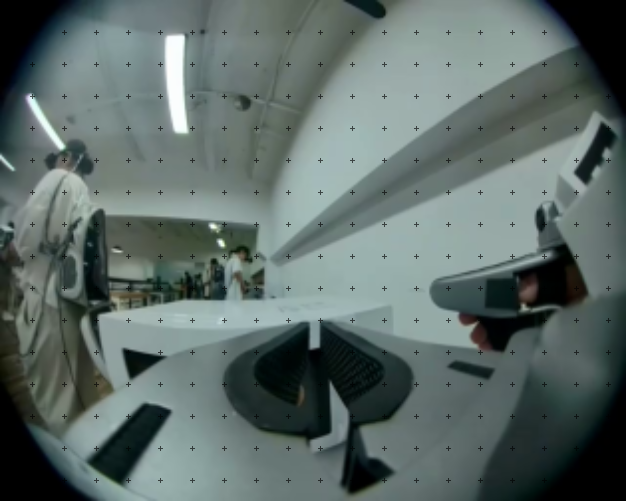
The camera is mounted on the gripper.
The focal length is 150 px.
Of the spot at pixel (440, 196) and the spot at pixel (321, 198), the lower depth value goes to the spot at pixel (440, 196).
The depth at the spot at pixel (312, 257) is 1.39 m.
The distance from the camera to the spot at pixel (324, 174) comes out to 0.93 m.
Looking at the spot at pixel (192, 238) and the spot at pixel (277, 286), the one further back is the spot at pixel (192, 238).
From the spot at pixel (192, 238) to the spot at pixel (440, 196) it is 5.21 m.
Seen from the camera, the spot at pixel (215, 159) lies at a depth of 2.16 m.
